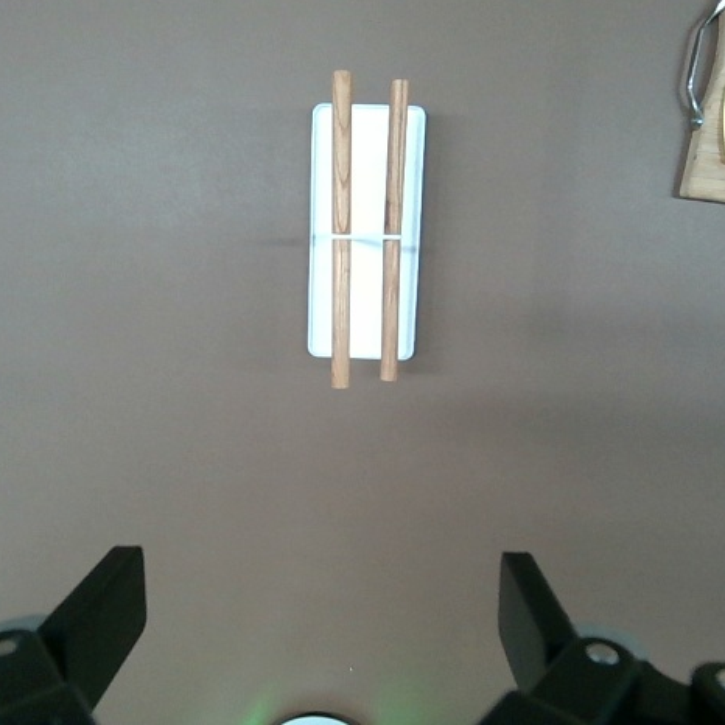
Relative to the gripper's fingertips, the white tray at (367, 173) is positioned 1.5 cm right, 19.1 cm up and 38.0 cm forward.
